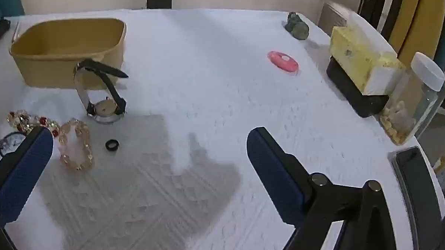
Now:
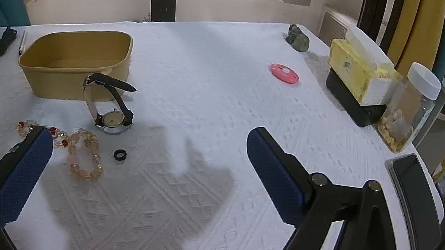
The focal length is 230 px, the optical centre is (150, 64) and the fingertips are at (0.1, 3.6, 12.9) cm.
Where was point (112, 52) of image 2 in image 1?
[105, 38]
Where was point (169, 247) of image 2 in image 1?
[163, 243]
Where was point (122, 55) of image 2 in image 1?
[115, 41]
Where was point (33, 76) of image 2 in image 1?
[24, 65]
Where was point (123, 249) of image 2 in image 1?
[115, 245]
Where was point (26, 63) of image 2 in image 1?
[17, 51]
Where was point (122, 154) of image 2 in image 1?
[114, 144]
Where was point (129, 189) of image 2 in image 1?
[122, 181]
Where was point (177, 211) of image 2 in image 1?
[172, 204]
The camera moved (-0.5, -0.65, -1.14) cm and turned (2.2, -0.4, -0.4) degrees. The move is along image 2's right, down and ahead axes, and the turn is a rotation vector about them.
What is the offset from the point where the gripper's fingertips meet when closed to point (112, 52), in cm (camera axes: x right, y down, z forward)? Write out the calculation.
Match in image 1: (105, 38)
Lens distortion: small
Without the rotation = (105, 38) rotated by (-2.2, 0.4, 0.4) degrees = (107, 47)
Disparity in x = 107 − 112 = -5 px, too small to triangulate
Depth by eye ≈ 37.3 cm
Right of the camera = (x − centre x) × depth / focal length = (112 − 150) × 37.3 / 230 = -6.2 cm
Down from the camera = (y − centre y) × depth / focal length = (52 − 64) × 37.3 / 230 = -1.9 cm
From the fingertips = (right, down, depth) − fingertips = (-6.2, -1.9, 37.3) − (0.1, 3.6, 12.9) = (-6.3, -5.5, 24.4) cm
Is that point where the fingertips would close? no
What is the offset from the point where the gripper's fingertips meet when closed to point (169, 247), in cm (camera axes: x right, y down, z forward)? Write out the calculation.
Match in image 1: (163, 243)
Lens distortion: too large to triangulate
Depth by eye ≈ 13.8 cm
Right of the camera ≈ 1.5 cm
Down from the camera ≈ 14.6 cm
From the fingertips = (right, down, depth) − fingertips = (1.5, 14.6, 13.8) − (0.1, 3.6, 12.9) = (1.4, 11.0, 0.9) cm
Is that point where the fingertips would close? no
